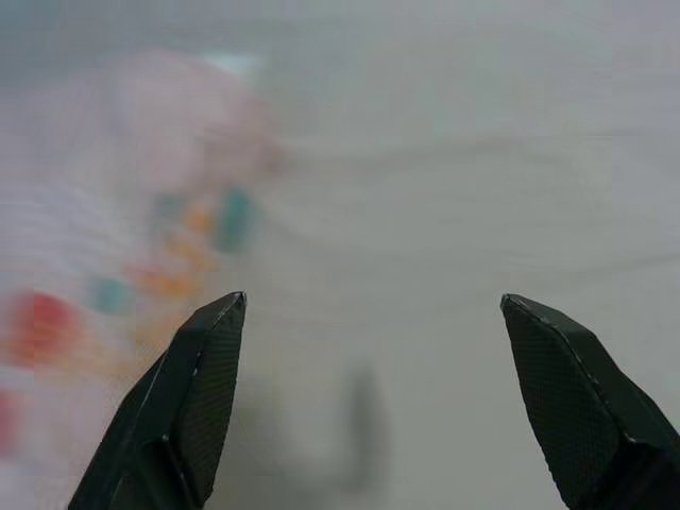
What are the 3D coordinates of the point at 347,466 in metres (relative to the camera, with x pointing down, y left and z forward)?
(0.116, -0.006, 0.231)

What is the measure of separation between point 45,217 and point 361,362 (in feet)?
0.633

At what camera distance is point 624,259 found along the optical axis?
265mm

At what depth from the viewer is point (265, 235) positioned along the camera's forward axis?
1.045 feet

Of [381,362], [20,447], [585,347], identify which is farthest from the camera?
[381,362]

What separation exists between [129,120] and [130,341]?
0.486 feet

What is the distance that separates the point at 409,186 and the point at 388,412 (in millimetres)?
163

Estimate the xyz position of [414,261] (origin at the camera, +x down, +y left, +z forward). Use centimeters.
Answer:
(0.8, -5.2, 28.9)

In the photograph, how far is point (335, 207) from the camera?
323 mm

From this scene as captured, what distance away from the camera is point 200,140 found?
293 mm

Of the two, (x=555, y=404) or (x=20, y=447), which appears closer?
(x=555, y=404)

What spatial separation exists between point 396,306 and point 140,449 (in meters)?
0.220

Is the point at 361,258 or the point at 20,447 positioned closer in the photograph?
the point at 20,447

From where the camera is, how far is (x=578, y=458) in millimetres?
76

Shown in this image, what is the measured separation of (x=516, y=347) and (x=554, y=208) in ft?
0.730

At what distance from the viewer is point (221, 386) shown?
8.8cm

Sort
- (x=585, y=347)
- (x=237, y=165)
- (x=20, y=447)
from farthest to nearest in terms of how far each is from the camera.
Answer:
(x=237, y=165) > (x=20, y=447) > (x=585, y=347)

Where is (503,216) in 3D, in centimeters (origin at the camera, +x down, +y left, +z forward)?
(-2.3, -11.4, 29.7)

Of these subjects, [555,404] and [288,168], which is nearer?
[555,404]

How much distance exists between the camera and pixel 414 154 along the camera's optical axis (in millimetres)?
340

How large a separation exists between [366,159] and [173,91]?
0.148 meters

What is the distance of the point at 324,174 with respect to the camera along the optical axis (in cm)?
33.9

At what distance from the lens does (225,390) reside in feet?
0.294
